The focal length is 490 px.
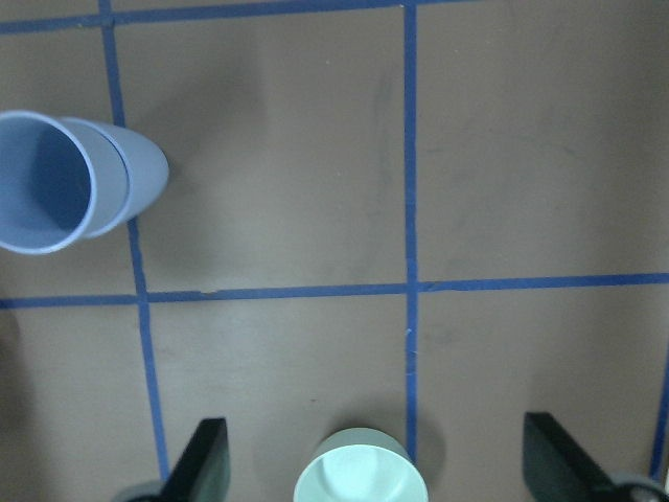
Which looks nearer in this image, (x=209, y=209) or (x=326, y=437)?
(x=209, y=209)

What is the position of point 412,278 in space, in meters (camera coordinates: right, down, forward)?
(0.066, 0.024, 0.427)

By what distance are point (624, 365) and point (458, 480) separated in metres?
0.189

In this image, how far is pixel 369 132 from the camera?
1.307ft

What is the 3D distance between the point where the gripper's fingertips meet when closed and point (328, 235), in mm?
270

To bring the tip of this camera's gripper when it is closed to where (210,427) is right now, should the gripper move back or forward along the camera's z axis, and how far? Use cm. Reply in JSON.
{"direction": "back", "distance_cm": 2.3}

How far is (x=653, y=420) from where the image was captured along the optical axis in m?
0.452

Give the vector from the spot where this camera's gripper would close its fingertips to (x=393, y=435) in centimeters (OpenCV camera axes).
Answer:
(4.2, 11.8, 30.4)

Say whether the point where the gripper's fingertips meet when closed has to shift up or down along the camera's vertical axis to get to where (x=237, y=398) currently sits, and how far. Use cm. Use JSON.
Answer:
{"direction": "down", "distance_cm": 8.3}

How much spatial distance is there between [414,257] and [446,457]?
20.2 cm

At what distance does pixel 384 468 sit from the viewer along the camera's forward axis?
18.50 inches

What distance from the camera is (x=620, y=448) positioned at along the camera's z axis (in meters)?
0.460

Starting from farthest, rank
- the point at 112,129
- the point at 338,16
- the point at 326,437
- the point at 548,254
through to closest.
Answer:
the point at 326,437, the point at 548,254, the point at 338,16, the point at 112,129

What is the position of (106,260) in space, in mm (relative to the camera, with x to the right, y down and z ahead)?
(-205, 9, 433)

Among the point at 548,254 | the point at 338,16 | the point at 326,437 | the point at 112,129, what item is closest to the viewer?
the point at 112,129

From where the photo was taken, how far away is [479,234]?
1.363ft

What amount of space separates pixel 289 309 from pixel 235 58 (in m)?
0.216

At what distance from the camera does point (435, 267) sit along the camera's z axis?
0.424 metres

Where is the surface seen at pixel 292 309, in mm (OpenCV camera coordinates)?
(-40, 52, 438)

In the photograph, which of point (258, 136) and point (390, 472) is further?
point (390, 472)

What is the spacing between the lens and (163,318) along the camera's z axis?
444mm

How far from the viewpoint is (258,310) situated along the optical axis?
1.439 ft

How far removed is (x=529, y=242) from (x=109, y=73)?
37.6 cm

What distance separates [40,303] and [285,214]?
0.243 meters

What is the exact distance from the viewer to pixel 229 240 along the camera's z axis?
0.424m

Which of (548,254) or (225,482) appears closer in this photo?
(225,482)

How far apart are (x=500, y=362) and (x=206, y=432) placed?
14.30 inches
